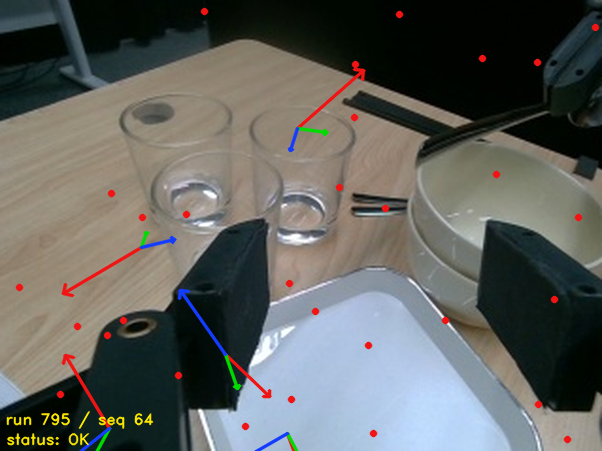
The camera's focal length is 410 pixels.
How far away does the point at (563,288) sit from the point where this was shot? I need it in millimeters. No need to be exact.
about 67 mm
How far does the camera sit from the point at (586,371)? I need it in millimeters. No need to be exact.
about 66 mm
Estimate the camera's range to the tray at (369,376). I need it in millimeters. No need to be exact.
about 239 mm
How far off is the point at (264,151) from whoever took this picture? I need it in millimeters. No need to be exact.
about 266 mm
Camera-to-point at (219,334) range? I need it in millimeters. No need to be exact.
about 71 mm
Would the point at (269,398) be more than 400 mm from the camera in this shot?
no
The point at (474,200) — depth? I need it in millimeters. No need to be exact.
about 299 mm
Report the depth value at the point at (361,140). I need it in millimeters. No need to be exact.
about 440 mm
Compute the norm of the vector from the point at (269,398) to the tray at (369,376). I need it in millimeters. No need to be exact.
about 59 mm
